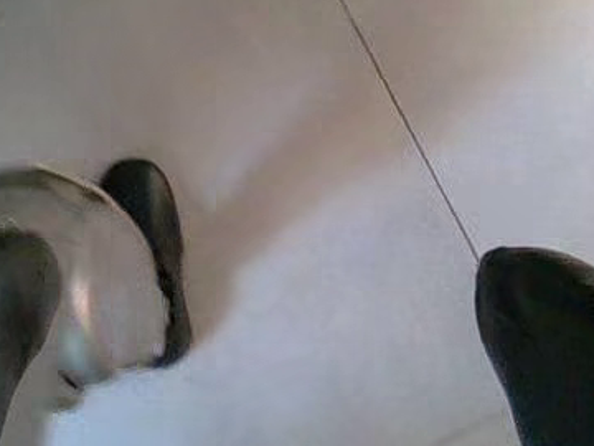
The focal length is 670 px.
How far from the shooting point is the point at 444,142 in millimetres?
621

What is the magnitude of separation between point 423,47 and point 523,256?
0.547 meters

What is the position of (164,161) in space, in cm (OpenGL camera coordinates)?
(-12.3, 5.6, -60.9)

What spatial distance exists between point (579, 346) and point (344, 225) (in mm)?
546

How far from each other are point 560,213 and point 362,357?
22.1 centimetres

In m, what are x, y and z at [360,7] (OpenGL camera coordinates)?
(0.055, 0.191, -0.602)

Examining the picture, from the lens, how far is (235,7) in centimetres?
59.6

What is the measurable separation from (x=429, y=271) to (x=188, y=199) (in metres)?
0.231

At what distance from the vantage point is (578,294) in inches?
3.17

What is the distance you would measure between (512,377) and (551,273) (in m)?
0.019

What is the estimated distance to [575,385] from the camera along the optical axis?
83 mm

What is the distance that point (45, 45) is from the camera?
590mm

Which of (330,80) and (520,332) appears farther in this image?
(330,80)

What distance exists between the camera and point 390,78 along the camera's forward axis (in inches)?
24.09

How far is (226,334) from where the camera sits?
63.0cm

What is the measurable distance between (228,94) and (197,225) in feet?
0.404

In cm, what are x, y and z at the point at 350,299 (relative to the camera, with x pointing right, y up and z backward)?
(4.7, -7.1, -63.4)

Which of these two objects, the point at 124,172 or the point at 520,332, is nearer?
the point at 520,332

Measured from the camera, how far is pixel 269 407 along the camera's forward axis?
639 mm

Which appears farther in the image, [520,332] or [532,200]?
[532,200]

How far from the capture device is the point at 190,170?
61.2 centimetres
